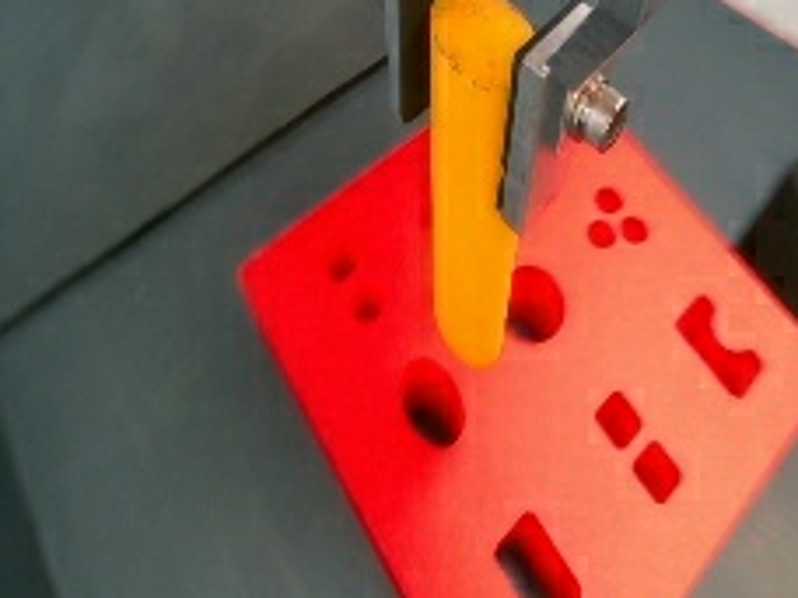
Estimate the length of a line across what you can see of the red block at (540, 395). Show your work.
Real size: about 23.0 cm
Edges: (364, 525), (731, 256)
Apparent size = sqrt((731 - 364)^2 + (525 - 256)^2) = 455 px
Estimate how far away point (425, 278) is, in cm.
30.0
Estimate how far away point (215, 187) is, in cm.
37.6
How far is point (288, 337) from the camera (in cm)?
28.0
